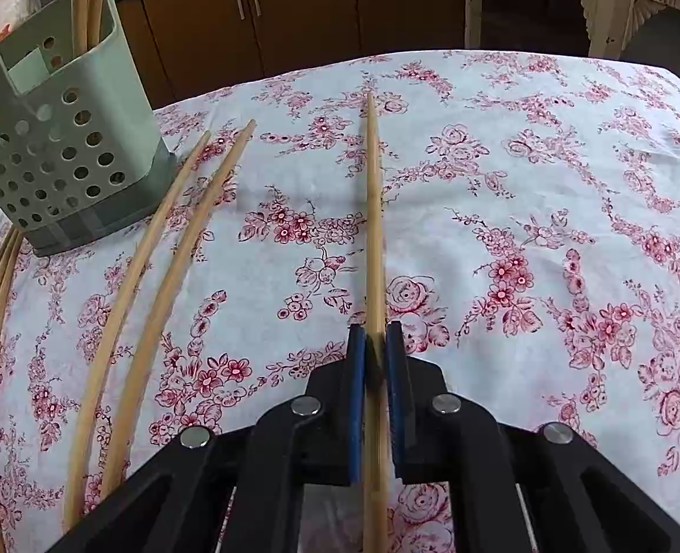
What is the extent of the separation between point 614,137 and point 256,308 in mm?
260

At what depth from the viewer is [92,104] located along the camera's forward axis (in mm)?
134

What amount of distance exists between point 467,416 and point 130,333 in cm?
14.9

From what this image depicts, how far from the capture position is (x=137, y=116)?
0.169 m

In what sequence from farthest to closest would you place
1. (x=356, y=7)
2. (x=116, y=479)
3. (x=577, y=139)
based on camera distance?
(x=356, y=7) > (x=577, y=139) > (x=116, y=479)

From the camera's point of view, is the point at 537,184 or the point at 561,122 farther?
the point at 561,122

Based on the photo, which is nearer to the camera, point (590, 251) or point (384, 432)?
point (384, 432)

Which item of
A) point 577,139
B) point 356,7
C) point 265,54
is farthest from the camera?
point 265,54

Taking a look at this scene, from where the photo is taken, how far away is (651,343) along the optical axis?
0.109m

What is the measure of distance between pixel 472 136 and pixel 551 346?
0.461 ft

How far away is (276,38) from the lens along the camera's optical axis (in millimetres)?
1080

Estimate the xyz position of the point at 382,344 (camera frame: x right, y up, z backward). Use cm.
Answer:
(1.4, -2.4, -12.4)

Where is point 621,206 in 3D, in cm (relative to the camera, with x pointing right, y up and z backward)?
(15.5, 3.6, -15.3)

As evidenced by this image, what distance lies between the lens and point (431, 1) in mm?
1006

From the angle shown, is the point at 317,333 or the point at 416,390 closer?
the point at 416,390

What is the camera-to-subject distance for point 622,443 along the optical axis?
9.1cm

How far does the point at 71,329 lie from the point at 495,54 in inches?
15.52

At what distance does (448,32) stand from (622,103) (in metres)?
1.206

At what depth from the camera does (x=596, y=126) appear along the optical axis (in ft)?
0.650

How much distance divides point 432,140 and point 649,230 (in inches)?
5.54

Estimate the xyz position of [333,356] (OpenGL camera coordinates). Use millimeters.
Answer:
(-3, -30, -133)

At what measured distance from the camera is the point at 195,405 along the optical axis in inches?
4.99

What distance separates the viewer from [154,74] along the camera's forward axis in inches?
42.84
